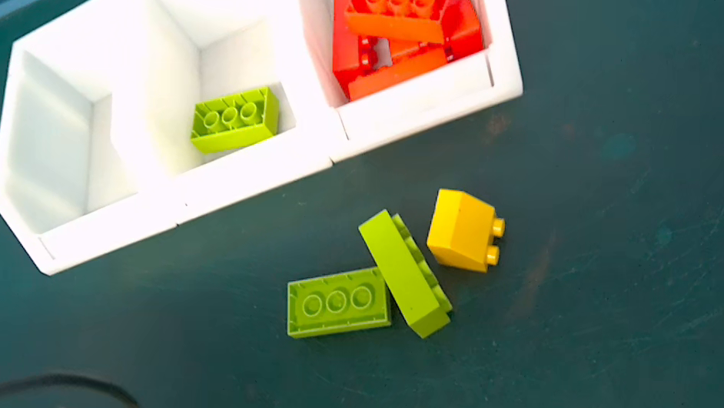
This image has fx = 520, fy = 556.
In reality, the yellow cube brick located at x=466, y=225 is 0.037 metres wide.
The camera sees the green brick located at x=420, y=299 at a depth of 0.280 metres.
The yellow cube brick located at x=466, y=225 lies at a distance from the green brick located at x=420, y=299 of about 0.047 metres.
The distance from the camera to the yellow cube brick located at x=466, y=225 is 0.289 metres.
